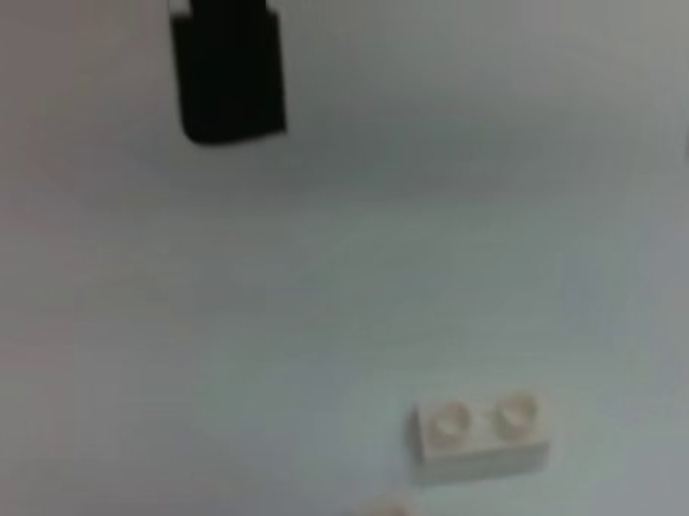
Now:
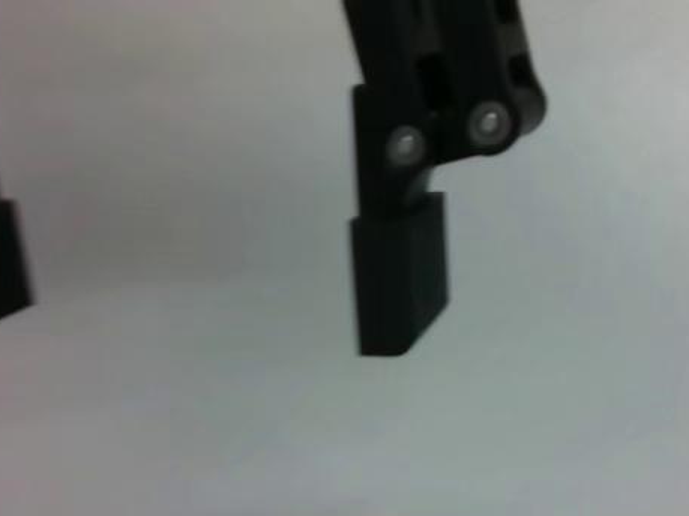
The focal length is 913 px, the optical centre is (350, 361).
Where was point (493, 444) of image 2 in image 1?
[646, 329]
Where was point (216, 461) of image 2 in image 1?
[371, 314]
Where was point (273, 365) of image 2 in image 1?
[435, 232]
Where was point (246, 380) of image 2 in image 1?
[407, 243]
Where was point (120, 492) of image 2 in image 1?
[279, 331]
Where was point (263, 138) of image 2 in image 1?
[449, 24]
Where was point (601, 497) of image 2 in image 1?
out of view
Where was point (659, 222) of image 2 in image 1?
out of view
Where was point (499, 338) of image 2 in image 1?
[664, 229]
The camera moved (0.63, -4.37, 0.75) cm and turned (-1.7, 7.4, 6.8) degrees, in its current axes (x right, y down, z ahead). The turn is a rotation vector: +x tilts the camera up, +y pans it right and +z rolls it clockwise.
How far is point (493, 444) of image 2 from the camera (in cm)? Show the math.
In image 1: (646, 329)
Lens distortion: small
With the camera's turn undone = (646, 329) rotated by (1.7, -7.4, -6.8) degrees = (514, 276)
Shift in y = 276 - 444 = -168 px
Pixels from centre = 276 - 361 = -85 px
Depth = (focal length * move down - pixels from centre * move ahead) / shift = (913 * (-4.37) - (-85) * 0.75) / (-168) = (-3989.81 - (-63.75)) / (-168) = -3926.06 / (-168) = 23.4 cm
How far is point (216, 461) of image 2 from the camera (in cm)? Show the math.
In image 1: (371, 314)
Lens distortion: small
With the camera's turn undone = (371, 314) rotated by (1.7, -7.4, -6.8) degrees = (246, 291)
Shift in y = 291 - 461 = -170 px
Pixels from centre = 291 - 361 = -70 px
Depth = (focal length * move down - pixels from centre * move ahead) / shift = (913 * (-4.37) - (-70) * 0.75) / (-170) = (-3989.81 - (-52.5)) / (-170) = -3937.31 / (-170) = 23.2 cm
